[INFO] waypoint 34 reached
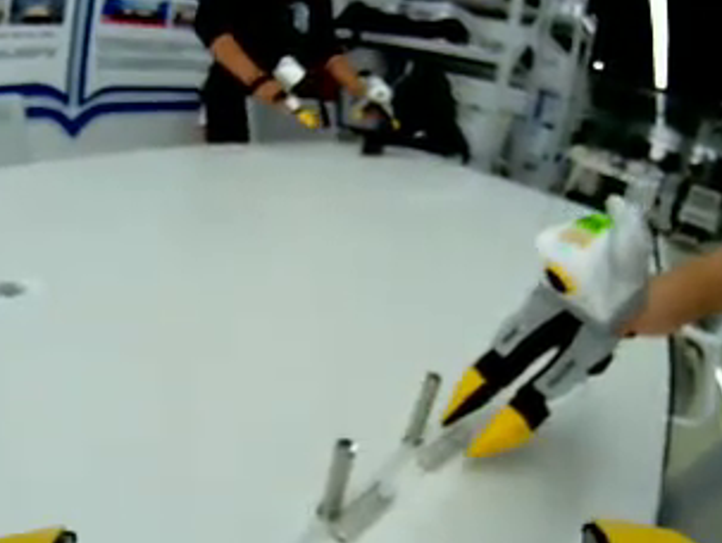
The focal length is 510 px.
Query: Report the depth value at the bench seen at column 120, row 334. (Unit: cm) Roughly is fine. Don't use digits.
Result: Forty-one centimetres.
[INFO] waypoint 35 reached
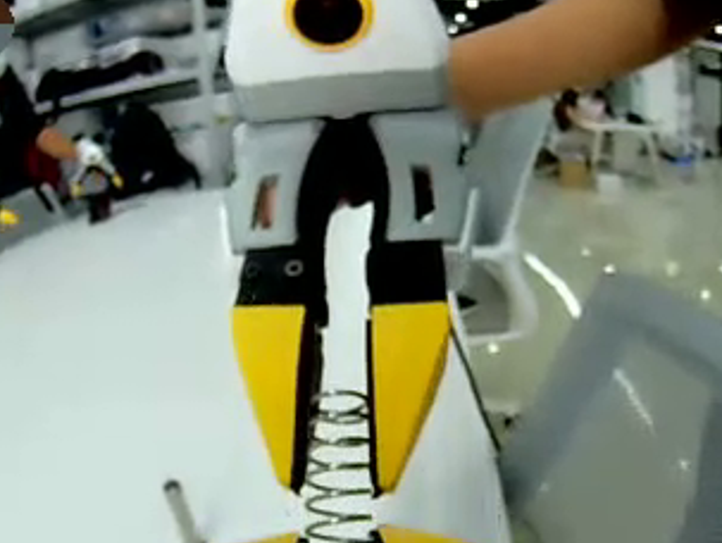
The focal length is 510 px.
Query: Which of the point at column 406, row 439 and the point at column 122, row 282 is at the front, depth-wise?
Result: The point at column 406, row 439.
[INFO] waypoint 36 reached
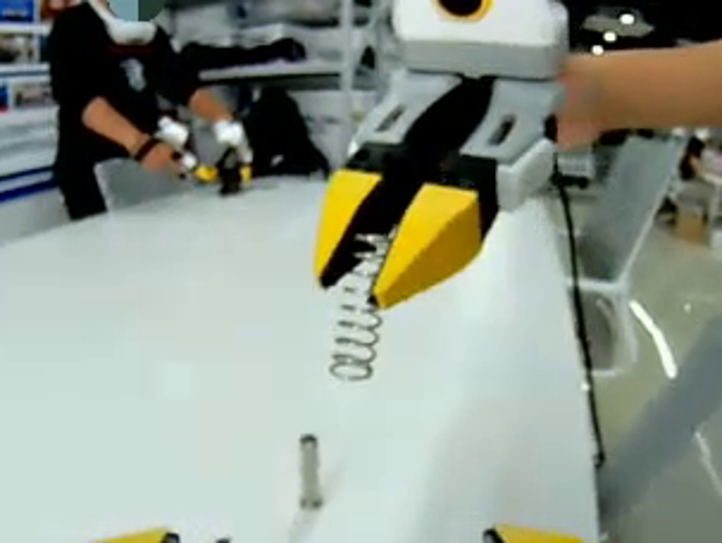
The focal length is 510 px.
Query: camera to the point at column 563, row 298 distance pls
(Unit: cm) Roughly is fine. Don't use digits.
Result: Seventy-two centimetres.
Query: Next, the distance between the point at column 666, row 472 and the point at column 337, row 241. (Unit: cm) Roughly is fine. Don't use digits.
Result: Twenty-eight centimetres.
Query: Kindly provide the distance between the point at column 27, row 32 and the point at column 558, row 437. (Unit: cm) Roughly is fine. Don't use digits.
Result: Two hundred sixty-eight centimetres.
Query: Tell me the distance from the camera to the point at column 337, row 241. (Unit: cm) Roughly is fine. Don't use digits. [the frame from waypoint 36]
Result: Seventeen centimetres.
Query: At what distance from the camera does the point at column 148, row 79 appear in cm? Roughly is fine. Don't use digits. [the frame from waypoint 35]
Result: Two hundred five centimetres.
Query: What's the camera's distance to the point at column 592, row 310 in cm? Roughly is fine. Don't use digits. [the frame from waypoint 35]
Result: Thirty-one centimetres.
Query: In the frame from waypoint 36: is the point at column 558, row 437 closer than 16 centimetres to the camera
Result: No.
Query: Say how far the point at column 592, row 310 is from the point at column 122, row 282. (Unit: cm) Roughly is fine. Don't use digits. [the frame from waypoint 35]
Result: Seventy-five centimetres.
